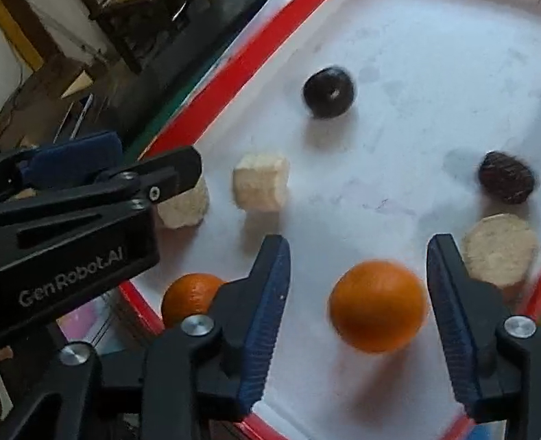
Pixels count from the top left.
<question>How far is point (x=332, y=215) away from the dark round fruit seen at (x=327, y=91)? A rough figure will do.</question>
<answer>7 centimetres.</answer>
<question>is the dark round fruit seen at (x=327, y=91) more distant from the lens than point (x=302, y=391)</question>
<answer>Yes.</answer>
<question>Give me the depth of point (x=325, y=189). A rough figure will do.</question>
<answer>21 centimetres.</answer>
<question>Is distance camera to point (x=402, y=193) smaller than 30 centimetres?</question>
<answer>Yes.</answer>
